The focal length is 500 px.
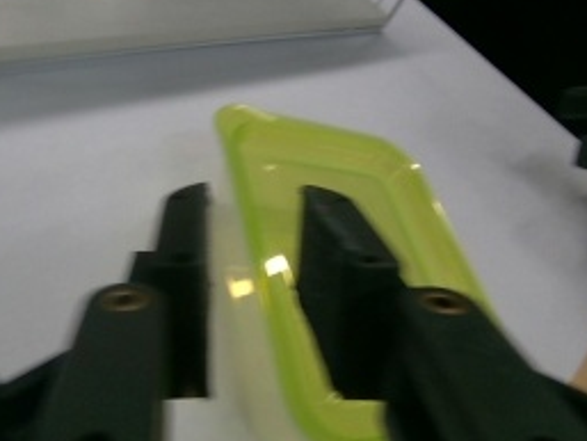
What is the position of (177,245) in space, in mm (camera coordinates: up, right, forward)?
(-5, -21, 88)

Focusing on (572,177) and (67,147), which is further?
(572,177)

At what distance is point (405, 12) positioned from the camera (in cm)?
61.5

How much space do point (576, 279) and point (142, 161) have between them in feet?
1.088

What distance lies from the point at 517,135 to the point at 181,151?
1.282ft

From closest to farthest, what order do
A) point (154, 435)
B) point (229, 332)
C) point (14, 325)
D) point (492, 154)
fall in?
point (154, 435)
point (14, 325)
point (229, 332)
point (492, 154)

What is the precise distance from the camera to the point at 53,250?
18.9cm

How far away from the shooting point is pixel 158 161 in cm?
25.3

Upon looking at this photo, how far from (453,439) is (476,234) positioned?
1.065 feet

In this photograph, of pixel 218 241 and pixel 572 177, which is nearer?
pixel 218 241

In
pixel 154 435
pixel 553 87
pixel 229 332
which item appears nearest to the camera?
pixel 154 435

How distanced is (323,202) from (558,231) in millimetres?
389

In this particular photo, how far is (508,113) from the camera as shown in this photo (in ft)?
1.843

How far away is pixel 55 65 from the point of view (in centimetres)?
26.0

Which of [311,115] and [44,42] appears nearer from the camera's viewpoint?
[44,42]

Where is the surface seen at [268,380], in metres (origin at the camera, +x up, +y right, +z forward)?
(-0.066, -0.011, 0.203)

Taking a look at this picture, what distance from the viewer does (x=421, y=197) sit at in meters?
0.319

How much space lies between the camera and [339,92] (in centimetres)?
40.4

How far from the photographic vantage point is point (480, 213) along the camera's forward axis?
1.279 ft

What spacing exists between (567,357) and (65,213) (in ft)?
1.001

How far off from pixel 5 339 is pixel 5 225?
0.050m

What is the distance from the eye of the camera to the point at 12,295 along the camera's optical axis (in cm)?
16.9

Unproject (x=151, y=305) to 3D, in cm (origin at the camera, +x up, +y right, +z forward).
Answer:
(-1.3, -2.1, 7.2)
